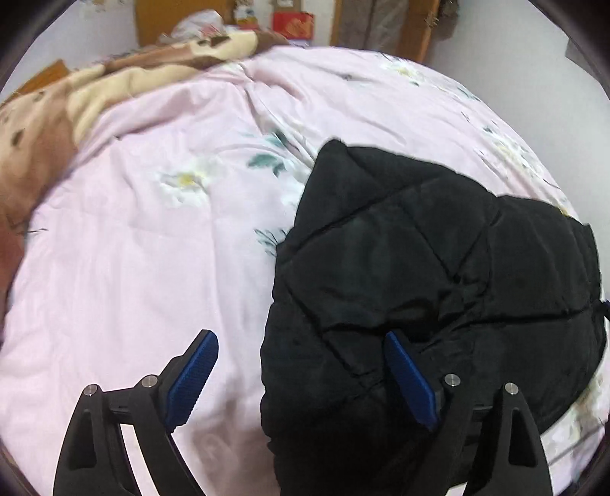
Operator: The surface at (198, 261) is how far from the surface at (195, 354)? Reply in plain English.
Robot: Roughly 139 mm.
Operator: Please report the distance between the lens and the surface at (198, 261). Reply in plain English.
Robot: It's 209 mm away.
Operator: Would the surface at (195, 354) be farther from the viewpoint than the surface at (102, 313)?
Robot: No.
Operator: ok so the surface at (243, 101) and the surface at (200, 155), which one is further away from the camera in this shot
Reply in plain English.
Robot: That's the surface at (243, 101).
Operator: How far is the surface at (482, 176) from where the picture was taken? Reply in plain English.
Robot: 303 mm.
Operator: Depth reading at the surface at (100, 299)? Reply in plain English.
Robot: 183 mm or so.
